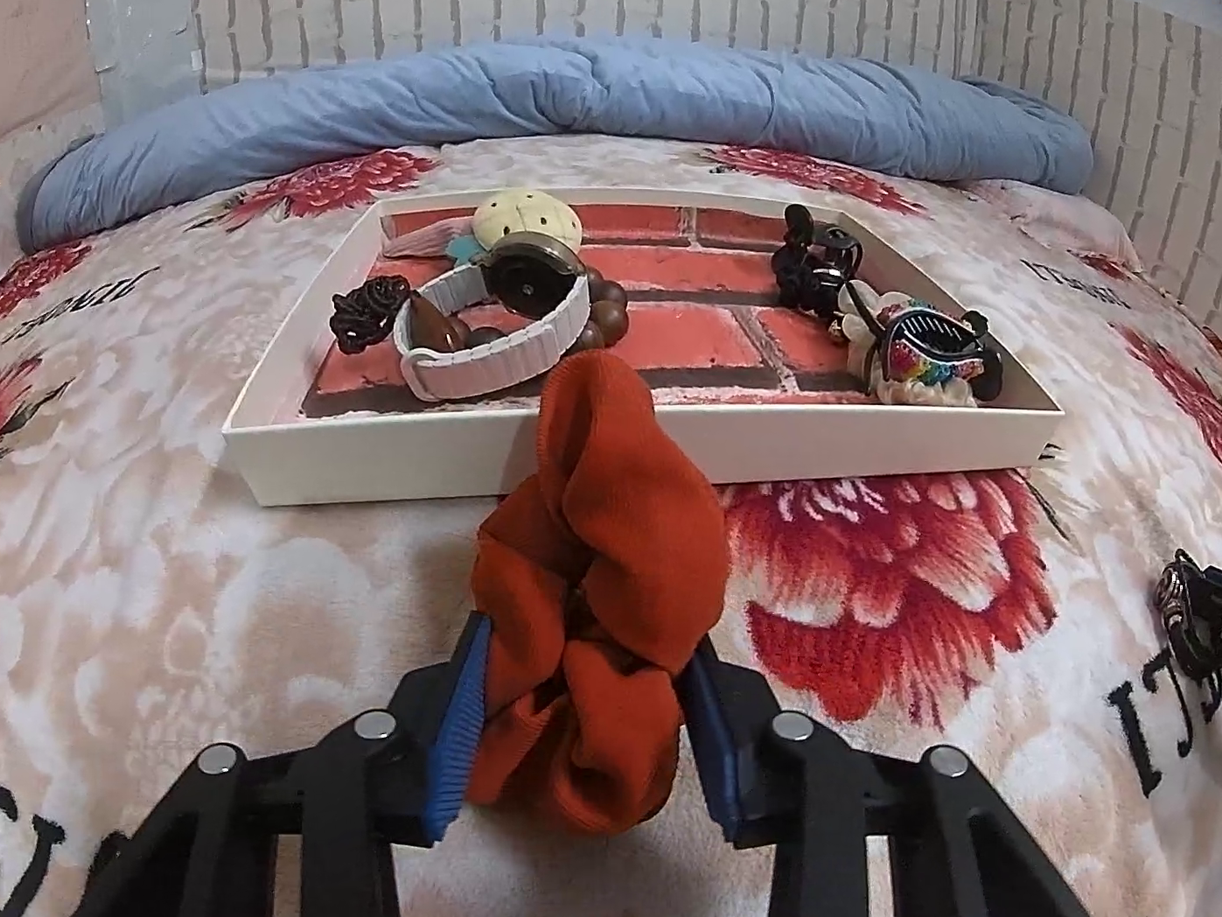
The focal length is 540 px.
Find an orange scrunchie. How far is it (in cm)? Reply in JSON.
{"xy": [626, 530], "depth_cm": 9.7}
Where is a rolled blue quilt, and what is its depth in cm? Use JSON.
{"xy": [582, 110], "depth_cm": 57.8}
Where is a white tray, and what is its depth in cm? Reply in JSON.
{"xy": [493, 468], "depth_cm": 15.8}
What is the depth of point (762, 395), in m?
0.21
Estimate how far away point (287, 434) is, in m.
0.14
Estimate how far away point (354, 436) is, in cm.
14.3
